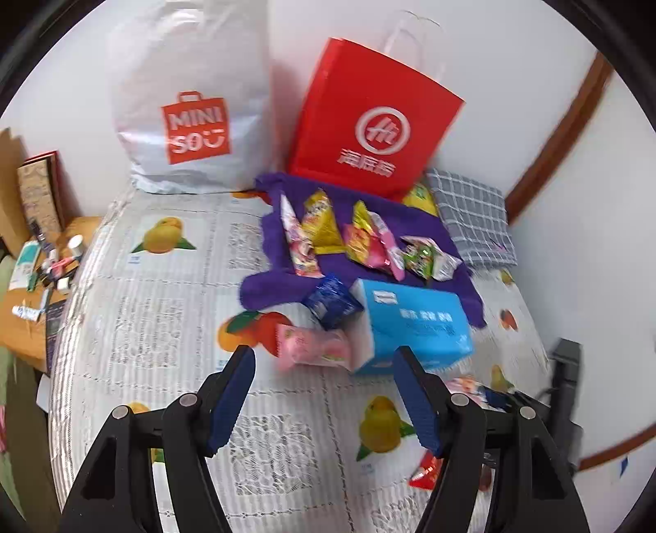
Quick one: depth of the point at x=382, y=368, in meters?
0.249 m
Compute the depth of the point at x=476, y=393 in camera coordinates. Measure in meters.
0.227 m
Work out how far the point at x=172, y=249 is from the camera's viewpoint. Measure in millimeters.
268 mm
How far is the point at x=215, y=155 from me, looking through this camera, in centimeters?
28.1 cm
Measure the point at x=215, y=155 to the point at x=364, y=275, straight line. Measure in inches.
10.4 in
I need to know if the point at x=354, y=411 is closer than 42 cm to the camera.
Yes
